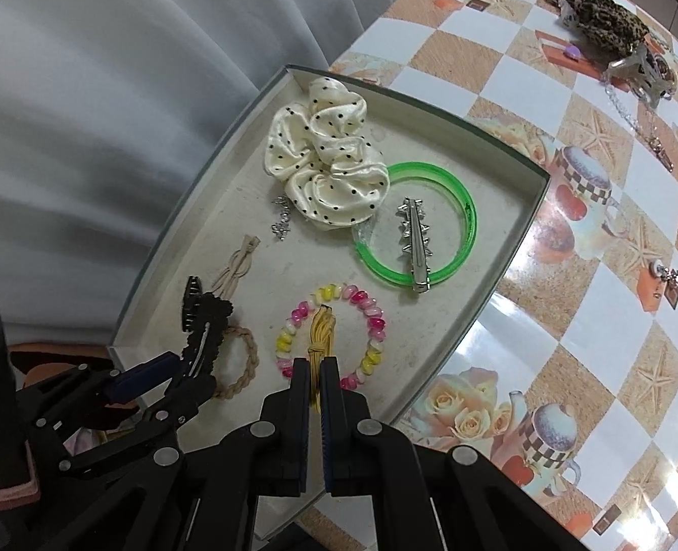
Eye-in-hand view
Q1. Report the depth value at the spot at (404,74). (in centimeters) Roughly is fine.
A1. Approximately 21 centimeters.

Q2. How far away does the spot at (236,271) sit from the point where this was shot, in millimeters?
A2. It's about 221 millimeters away.

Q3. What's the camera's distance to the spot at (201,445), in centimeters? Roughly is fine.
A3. 21 centimeters, roughly.

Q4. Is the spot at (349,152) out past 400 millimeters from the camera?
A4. no

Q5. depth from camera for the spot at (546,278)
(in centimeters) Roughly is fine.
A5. Estimated at 16 centimeters.

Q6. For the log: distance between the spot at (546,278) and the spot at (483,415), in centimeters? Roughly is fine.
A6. About 9 centimeters.

